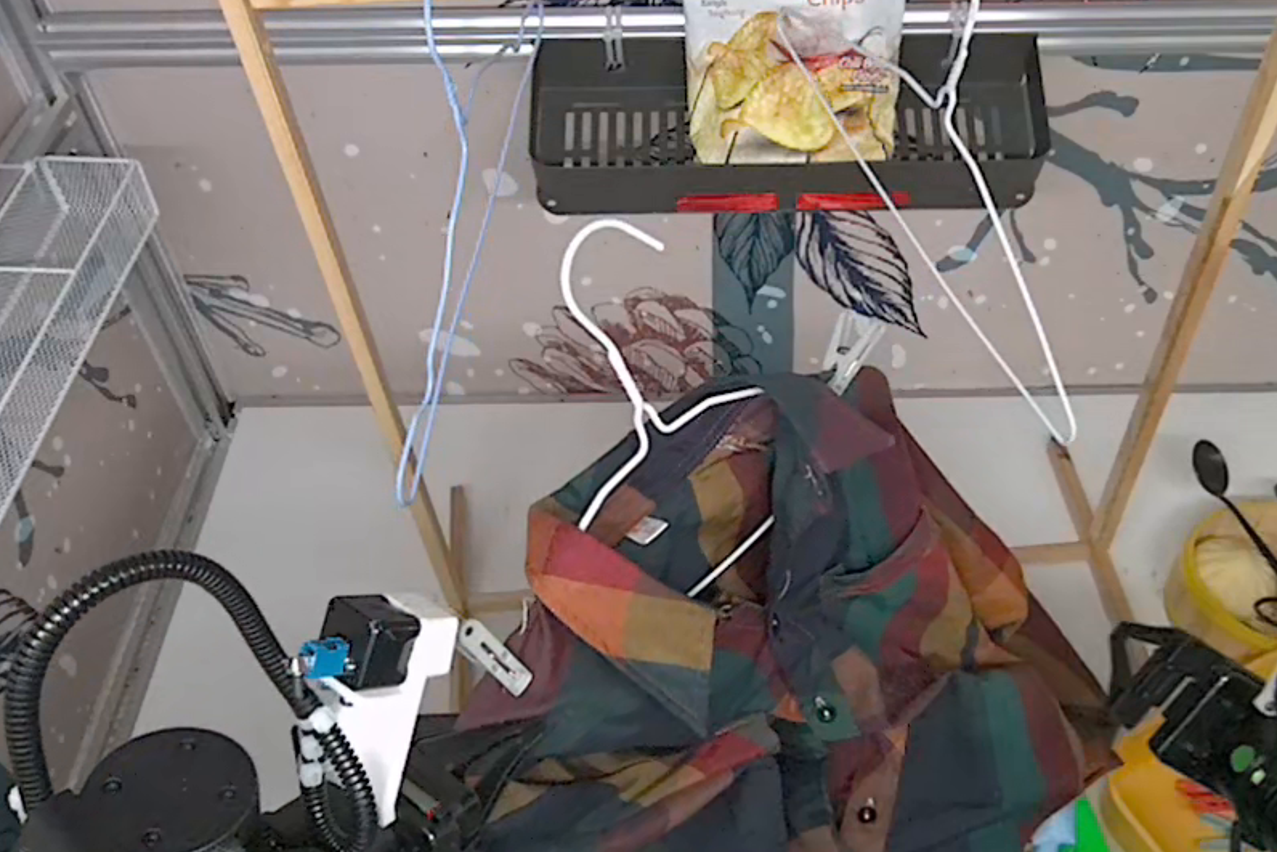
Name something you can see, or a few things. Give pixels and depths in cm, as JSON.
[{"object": "wooden clothes rack", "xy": [422, 496], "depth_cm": 94.3}]
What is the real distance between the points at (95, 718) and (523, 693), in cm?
69.0
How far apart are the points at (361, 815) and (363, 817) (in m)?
0.001
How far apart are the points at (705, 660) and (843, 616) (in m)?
0.182
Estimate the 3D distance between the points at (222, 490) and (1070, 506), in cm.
84.4
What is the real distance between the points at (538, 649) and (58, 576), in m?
0.654
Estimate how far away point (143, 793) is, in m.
0.402
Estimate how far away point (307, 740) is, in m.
0.456
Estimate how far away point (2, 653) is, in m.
0.931
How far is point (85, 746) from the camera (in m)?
1.040
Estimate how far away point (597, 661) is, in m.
0.565
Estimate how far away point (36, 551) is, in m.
0.978
